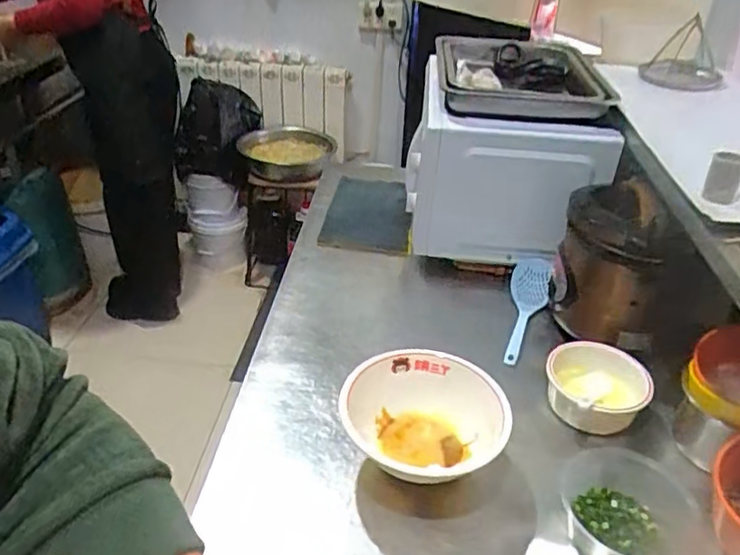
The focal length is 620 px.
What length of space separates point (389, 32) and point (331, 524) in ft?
5.447

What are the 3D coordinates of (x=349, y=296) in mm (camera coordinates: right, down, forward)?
(-35, 32, 1055)

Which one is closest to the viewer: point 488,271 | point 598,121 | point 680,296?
point 680,296

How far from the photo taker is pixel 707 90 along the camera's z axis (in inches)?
48.92

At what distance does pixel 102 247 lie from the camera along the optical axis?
7.075ft

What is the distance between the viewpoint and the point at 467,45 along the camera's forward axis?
122.7 centimetres

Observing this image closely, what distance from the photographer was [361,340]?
0.947 meters

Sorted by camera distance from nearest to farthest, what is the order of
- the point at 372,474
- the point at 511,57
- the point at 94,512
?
1. the point at 94,512
2. the point at 372,474
3. the point at 511,57

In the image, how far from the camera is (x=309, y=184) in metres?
2.020

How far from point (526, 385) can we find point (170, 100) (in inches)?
64.03

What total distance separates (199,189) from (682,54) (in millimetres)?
1560

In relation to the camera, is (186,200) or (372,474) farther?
(186,200)

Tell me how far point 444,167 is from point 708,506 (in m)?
0.637

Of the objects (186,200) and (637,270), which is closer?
(637,270)

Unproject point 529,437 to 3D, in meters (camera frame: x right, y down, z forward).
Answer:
(0.210, 0.211, 0.813)

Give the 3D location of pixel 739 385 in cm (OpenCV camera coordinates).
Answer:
(44.8, 13.1, 74.9)

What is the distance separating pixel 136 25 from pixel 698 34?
4.684ft

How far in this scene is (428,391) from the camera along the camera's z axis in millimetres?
781

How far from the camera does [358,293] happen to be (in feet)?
3.483

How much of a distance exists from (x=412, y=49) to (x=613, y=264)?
4.358 ft

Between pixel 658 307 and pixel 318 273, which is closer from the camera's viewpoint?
pixel 658 307

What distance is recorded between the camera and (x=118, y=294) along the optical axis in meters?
2.211

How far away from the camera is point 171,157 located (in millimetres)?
2135
